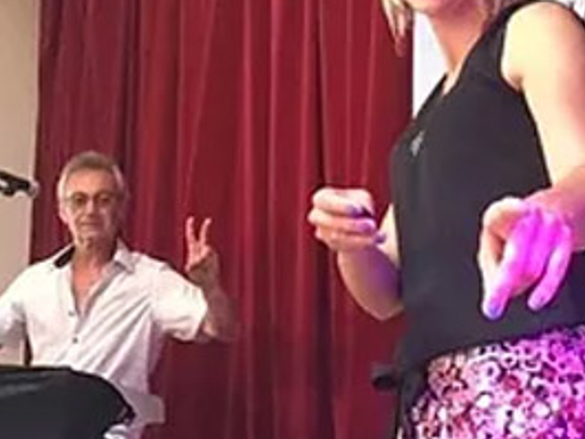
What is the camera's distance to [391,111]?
327cm

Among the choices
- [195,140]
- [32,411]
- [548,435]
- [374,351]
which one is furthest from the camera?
[195,140]

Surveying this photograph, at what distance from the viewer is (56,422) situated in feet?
8.26

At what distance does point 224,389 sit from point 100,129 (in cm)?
116

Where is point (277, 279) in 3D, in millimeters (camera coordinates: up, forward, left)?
(-150, 3700, 39)

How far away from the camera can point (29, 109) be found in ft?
17.1

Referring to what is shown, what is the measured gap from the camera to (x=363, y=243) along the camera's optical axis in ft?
4.61

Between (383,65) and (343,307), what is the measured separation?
1.87 feet

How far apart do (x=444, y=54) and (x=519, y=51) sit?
178 millimetres

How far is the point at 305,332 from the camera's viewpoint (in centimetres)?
352

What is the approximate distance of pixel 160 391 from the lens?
419cm

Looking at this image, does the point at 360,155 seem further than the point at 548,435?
Yes

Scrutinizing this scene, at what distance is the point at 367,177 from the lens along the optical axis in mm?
3307

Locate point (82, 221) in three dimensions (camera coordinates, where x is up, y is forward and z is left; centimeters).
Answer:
(-1, 370, 53)

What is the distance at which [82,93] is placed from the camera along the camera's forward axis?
4836 millimetres

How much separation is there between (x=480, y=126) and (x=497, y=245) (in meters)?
0.29

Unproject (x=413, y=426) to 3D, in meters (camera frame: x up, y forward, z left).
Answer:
(-0.19, 1.36, -0.11)

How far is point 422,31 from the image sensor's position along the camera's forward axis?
2.70m

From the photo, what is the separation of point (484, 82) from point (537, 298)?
333 millimetres

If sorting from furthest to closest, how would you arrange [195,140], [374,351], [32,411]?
[195,140]
[374,351]
[32,411]

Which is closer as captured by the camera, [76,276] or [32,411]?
[32,411]

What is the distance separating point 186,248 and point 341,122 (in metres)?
0.82

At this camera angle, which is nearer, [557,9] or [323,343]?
[557,9]
